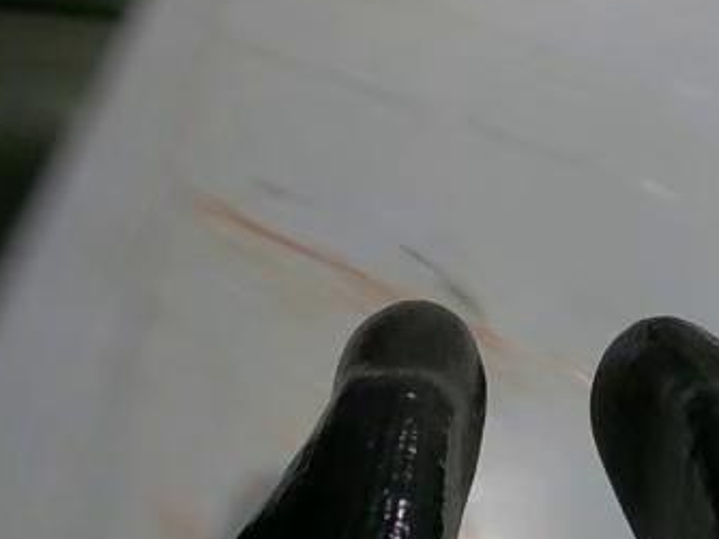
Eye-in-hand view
How far does pixel (93, 499) sit from pixel (411, 340)? Use millimetres.
103 mm.
Which is closer: pixel (411, 340), pixel (159, 69)?
Pixel (411, 340).
what depth is pixel (522, 74) at
Use millimetres.
398 mm.
how far away is pixel (93, 499) from the camera in this shot
Use millimetres.
169 mm.
